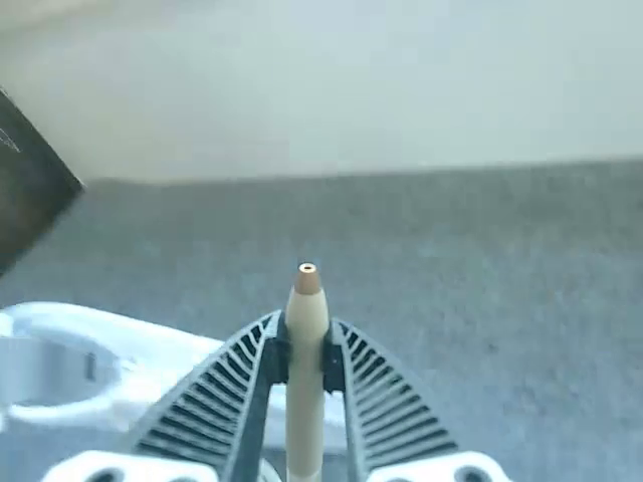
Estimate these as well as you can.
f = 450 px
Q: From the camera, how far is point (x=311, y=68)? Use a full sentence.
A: From the viewpoint of this photo, point (x=311, y=68) is 44.7 cm away.
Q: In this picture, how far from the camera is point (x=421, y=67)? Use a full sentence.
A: Point (x=421, y=67) has a depth from the camera of 41.4 cm.
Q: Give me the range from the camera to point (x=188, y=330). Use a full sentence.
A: The depth at point (x=188, y=330) is 43.8 cm.
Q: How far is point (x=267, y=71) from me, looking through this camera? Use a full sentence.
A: The range from the camera to point (x=267, y=71) is 46.5 cm.
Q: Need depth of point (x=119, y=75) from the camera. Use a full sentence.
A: The distance between the lens and point (x=119, y=75) is 52.7 cm.
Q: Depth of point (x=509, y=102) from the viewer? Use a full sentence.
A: The distance between the camera and point (x=509, y=102) comes out to 41.5 cm.
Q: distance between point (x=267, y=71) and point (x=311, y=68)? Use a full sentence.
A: Measured in 3D, the distance from point (x=267, y=71) to point (x=311, y=68) is 4.9 cm.
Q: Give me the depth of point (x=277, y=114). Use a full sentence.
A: Measured from the camera, point (x=277, y=114) is 50.1 cm away.
